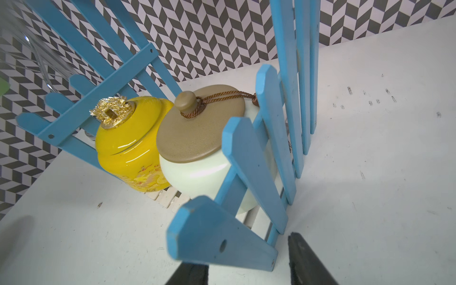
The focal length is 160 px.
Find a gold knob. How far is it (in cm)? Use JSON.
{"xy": [186, 103], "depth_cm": 14.9}
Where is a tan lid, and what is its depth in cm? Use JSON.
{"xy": [189, 139], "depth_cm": 14.3}
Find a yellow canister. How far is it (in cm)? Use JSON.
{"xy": [125, 144], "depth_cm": 19.8}
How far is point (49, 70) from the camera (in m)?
0.528
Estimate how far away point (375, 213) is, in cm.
17.9
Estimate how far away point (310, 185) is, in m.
0.214
